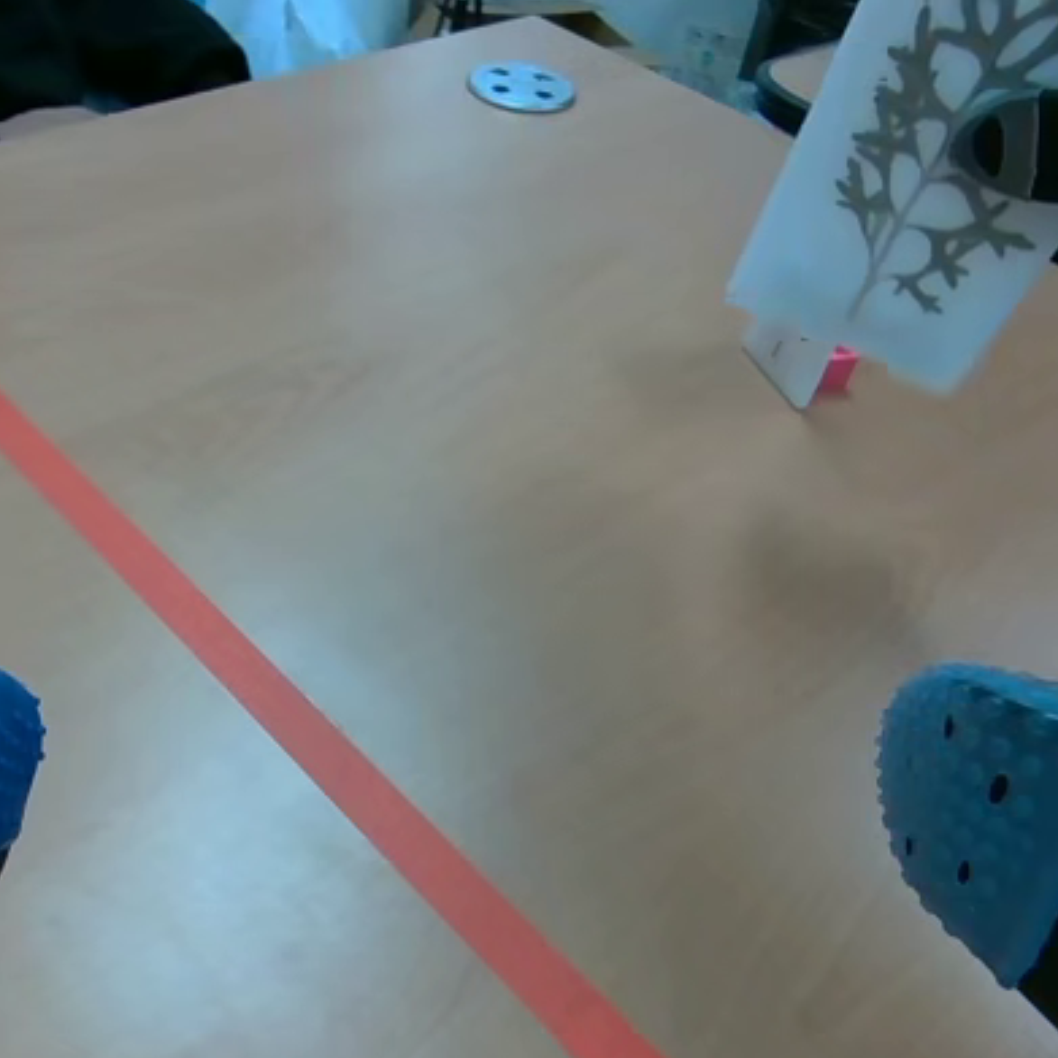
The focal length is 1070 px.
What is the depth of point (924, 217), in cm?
34.3
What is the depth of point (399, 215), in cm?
54.3
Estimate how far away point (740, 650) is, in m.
0.388
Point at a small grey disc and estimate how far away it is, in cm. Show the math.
Location: (523, 87)
Edges: (468, 81), (573, 92)
Size in pixels = √((573 − 468)² + (92 − 81)²) = 106 px
Actual size ≈ 6.8 cm
Distance = focal length × actual size ÷ size in pixels = 1070 × 6.8 ÷ 106 = 68.6 cm
